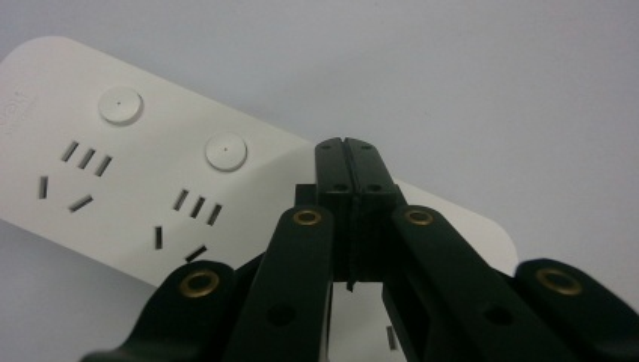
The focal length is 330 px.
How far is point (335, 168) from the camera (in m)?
0.093
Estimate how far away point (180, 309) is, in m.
0.055
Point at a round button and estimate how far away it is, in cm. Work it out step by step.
Pixel: (226, 151)
Opposite edges: (205, 152), (246, 152)
Span in the image = 246 - 205 = 41 px
True span ≈ 1.5 cm
Depth = focal length × true span / span in the image = 330 × 1.5 / 41 = 12.1 cm
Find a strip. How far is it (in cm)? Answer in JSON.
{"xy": [136, 187], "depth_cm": 11.4}
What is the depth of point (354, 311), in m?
0.113
